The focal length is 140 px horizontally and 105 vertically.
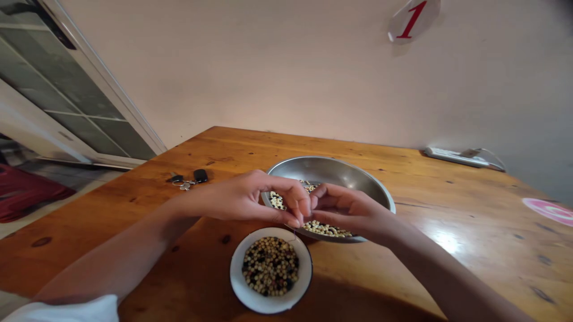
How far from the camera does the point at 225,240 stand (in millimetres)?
253

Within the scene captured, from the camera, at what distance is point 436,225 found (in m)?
0.306

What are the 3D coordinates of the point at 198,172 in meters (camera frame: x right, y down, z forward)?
(-0.226, 0.040, 0.386)

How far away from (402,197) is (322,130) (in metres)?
0.422

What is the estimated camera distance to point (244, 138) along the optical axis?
0.584 metres

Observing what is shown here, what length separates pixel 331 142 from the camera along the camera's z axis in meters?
0.603

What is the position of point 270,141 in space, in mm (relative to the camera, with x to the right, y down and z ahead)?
(-45, -108, 580)

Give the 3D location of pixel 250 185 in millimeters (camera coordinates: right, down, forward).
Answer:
(-28, 29, 129)

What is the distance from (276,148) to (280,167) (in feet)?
0.701

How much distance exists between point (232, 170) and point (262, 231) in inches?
9.31

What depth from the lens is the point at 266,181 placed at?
0.134m

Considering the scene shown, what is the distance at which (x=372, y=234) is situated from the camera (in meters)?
0.134

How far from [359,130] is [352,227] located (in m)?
0.601

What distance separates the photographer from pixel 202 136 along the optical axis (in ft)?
1.877

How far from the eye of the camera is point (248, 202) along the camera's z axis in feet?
0.427

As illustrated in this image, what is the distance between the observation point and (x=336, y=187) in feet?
0.539
